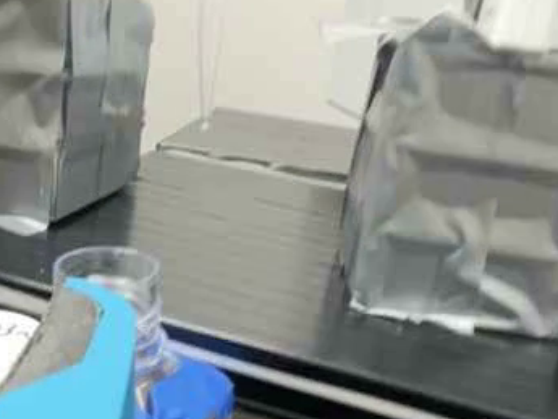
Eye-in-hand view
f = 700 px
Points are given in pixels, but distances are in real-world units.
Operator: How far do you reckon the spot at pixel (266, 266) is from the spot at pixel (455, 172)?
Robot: Approx. 10.0 cm
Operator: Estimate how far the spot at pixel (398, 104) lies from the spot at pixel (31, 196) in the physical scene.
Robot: Approx. 18.0 cm
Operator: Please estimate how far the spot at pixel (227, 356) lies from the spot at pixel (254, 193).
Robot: Approx. 20.7 cm
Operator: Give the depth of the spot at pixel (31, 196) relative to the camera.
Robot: Approx. 33.9 cm
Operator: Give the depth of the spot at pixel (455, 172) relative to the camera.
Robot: Approx. 29.3 cm
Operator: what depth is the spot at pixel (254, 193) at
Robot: Approx. 46.1 cm
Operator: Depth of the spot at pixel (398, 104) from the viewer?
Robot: Approx. 28.5 cm
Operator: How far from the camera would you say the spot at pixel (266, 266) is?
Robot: Approx. 34.3 cm
